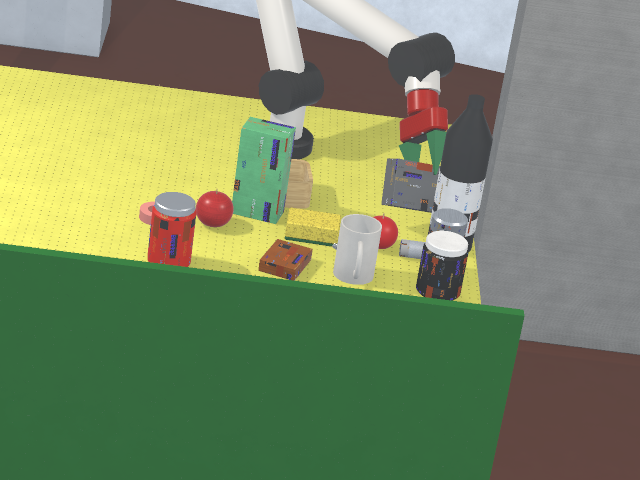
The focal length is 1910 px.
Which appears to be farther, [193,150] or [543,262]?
[543,262]

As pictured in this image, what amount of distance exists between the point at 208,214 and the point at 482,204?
151.8 cm

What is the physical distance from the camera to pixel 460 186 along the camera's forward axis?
3579 millimetres

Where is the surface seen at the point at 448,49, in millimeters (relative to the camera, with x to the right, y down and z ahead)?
(254, -377, 3782)

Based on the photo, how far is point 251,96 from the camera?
622.0 cm

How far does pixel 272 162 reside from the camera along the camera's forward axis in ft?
11.833

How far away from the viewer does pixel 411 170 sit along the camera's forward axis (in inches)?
144.95

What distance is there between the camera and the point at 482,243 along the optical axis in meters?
4.925

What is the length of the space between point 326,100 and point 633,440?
6.504 feet

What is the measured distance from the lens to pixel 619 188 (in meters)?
4.843

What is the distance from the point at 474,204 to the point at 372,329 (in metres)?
0.622

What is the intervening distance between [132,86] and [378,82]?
2.411 m

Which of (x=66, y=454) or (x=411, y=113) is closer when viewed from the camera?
(x=66, y=454)

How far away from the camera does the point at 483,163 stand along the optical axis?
140.57 inches

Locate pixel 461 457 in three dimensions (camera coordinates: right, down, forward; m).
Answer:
(0.235, 0.361, 3.173)

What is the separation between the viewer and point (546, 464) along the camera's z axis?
4558mm

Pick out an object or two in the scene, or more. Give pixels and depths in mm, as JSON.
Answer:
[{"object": "box", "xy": [263, 169], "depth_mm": 3618}]

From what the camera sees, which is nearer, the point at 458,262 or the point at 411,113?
the point at 458,262
